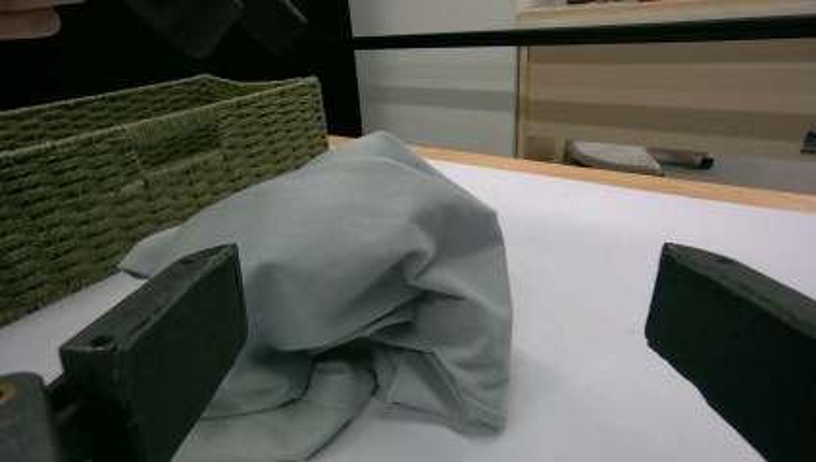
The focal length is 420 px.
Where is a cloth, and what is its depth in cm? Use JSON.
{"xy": [370, 243], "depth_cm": 19.2}
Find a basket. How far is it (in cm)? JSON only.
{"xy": [120, 158], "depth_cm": 36.1}
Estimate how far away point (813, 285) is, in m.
0.278
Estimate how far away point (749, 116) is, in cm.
115.3
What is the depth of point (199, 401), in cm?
7.2
